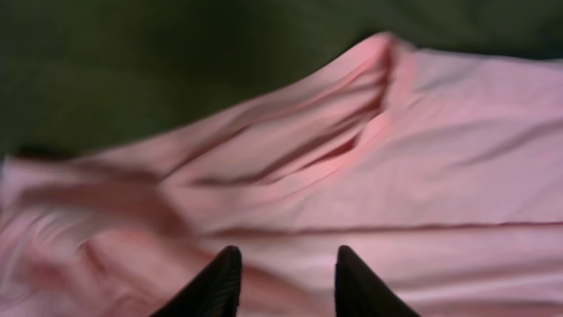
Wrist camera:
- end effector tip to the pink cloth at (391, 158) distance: 196 mm.
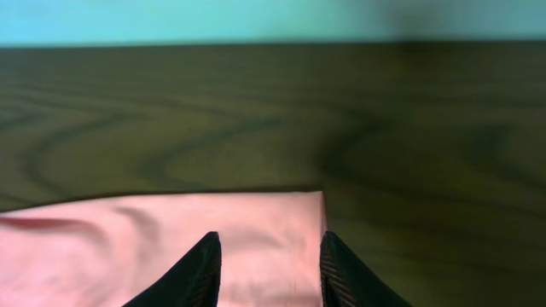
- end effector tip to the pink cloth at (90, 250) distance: 167 mm.
